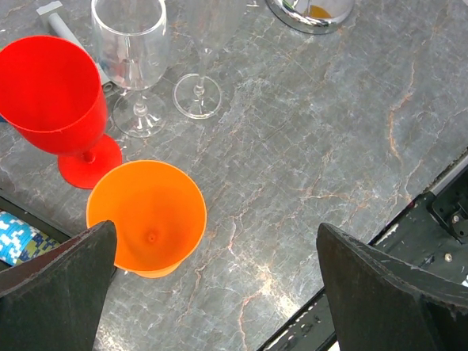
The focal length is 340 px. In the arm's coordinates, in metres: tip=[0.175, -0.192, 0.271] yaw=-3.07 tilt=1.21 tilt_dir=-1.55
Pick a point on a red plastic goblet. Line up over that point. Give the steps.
Red plastic goblet: pixel (45, 89)
Spot straight below the gripper: (186, 277)
Offset right in the picture ≈ -0.138 m
Offset up in the picture ≈ 0.154 m
Picture right, in the arm's axes = (cos(yaw), sin(yaw)) = (cos(-3.07), sin(-3.07)) = (-0.997, -0.072)
Picture up, in the arm's axes = (-sin(yaw), cos(yaw)) = (0.072, -0.997)
Move = offset right × picture right + offset up × picture up = -0.138 × (-0.997, -0.072) + 0.154 × (0.072, -0.997) = (0.149, -0.144) m
New position = tip + move = (0.175, -0.192) + (0.149, -0.144) = (0.324, -0.336) m
Length of the move = √(0.149² + (-0.144)²) = 0.207 m
Already lined up (within 0.02 m)? 0.207 ≥ 0.02, so no
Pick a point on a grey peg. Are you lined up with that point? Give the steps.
Grey peg: pixel (50, 18)
Spot straight below the gripper: (186, 277)
Offset right in the picture ≈ -0.186 m
Offset up in the picture ≈ 0.316 m
Picture right, in the arm's axes = (cos(yaw), sin(yaw)) = (cos(-3.07), sin(-3.07)) = (-0.997, -0.072)
Picture up, in the arm's axes = (-sin(yaw), cos(yaw)) = (0.072, -0.997)
Move = offset right × picture right + offset up × picture up = -0.186 × (-0.997, -0.072) + 0.316 × (0.072, -0.997) = (0.208, -0.302) m
New position = tip + move = (0.175, -0.192) + (0.208, -0.302) = (0.383, -0.494) m
Length of the move = √(0.208² + (-0.302)²) = 0.367 m
Lined up (within 0.02 m)? 0.367 ≥ 0.02, so no
